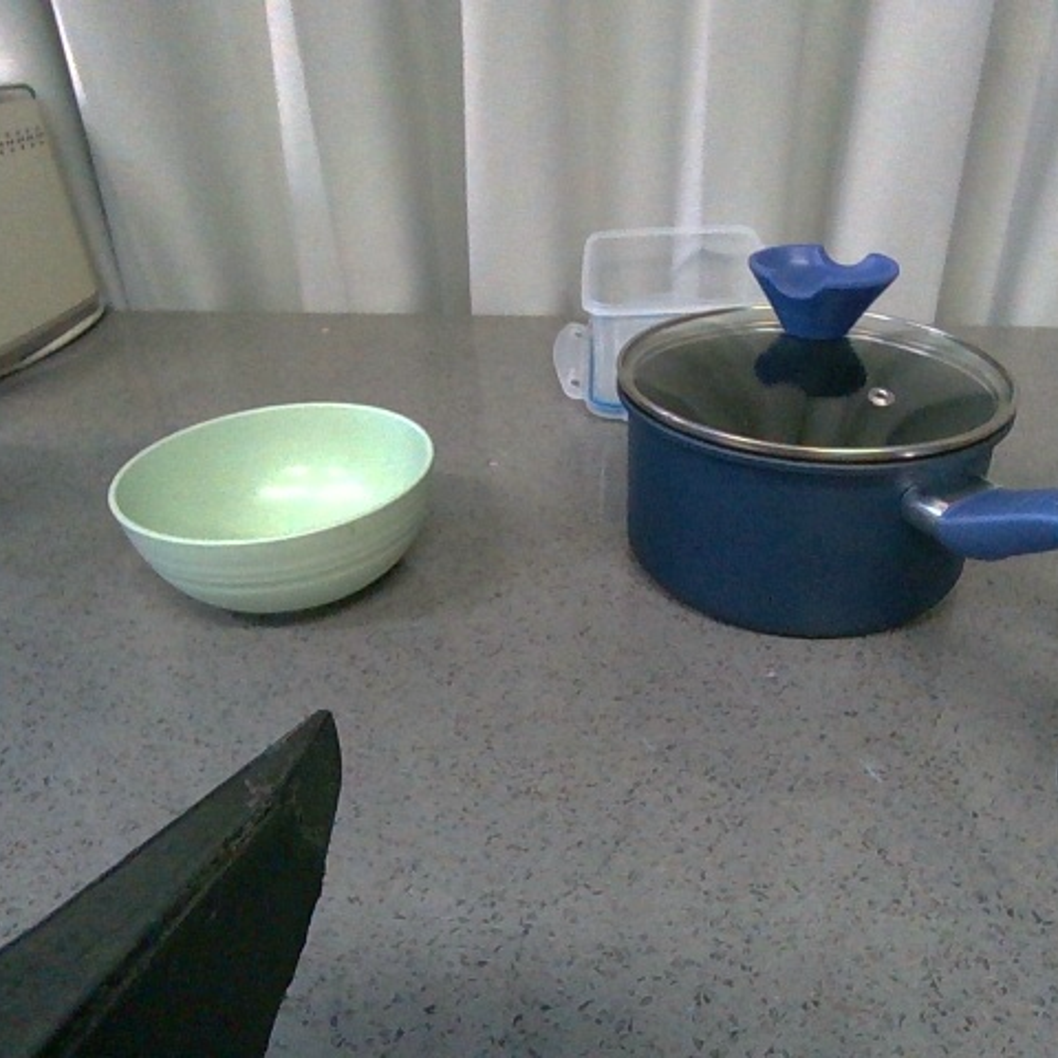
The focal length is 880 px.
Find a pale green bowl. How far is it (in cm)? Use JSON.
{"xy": [274, 503], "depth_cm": 43.1}
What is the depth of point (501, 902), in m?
0.256
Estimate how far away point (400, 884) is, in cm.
26.2
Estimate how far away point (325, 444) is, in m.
0.437
